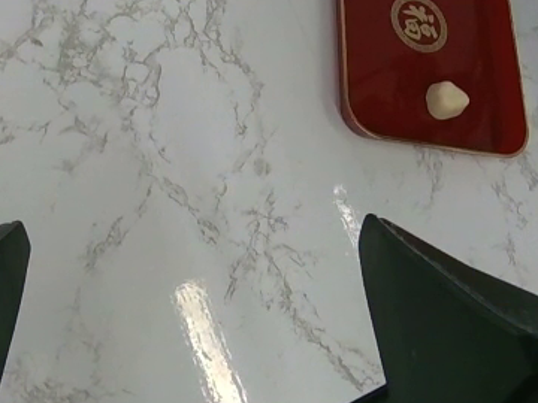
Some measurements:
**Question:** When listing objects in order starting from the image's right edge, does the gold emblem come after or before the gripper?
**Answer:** before

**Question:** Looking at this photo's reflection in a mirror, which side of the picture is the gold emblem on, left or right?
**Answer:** left

